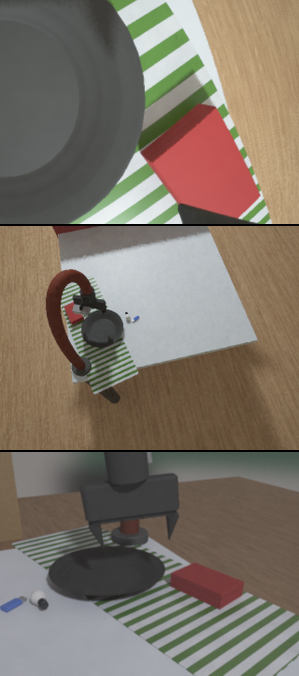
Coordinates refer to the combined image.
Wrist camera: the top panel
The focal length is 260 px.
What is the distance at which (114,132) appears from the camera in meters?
0.191

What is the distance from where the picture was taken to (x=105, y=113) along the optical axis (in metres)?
0.191

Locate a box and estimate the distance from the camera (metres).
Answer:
(203, 164), 0.205 metres

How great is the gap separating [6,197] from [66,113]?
0.269ft

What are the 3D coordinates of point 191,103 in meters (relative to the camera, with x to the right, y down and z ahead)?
(0.037, -0.007, 0.228)

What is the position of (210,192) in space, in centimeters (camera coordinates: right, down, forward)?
(5.3, 6.6, 21.2)

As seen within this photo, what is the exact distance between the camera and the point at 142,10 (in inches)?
8.01

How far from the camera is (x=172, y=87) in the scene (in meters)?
0.219

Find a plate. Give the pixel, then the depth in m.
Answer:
[9, 95], 0.173 m

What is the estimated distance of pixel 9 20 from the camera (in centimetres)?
16.6

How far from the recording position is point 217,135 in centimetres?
20.7

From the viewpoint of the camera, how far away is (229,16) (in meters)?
1.290

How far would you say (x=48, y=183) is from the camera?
0.186 metres
